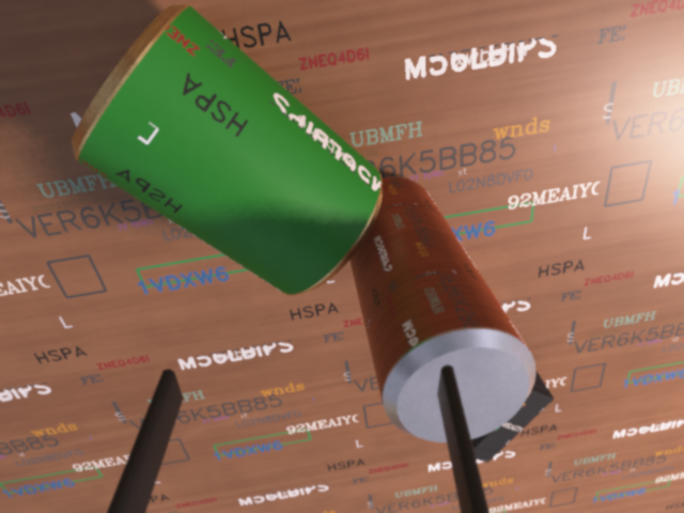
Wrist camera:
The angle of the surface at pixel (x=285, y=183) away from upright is 65°.
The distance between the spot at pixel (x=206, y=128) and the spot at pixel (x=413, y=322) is 97 mm.
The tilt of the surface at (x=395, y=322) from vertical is 0°.
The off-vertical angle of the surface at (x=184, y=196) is 72°.
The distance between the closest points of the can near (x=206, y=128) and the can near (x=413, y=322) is 7 mm.
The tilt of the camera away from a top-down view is 32°.
